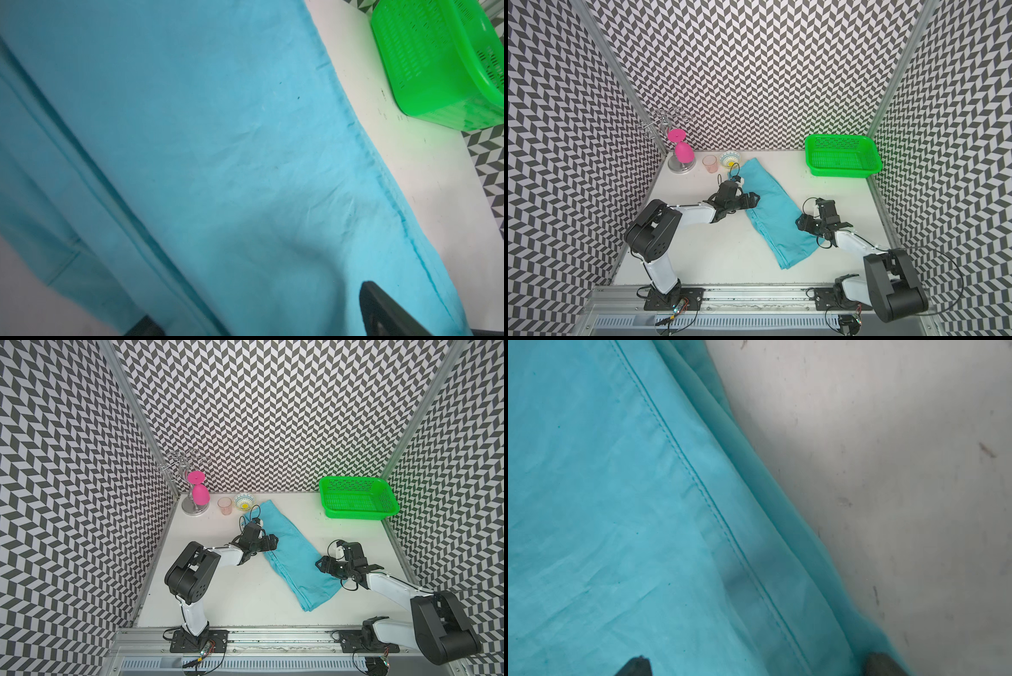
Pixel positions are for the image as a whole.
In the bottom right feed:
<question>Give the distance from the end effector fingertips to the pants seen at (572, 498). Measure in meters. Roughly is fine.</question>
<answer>Around 0.12 m, I'd say.</answer>
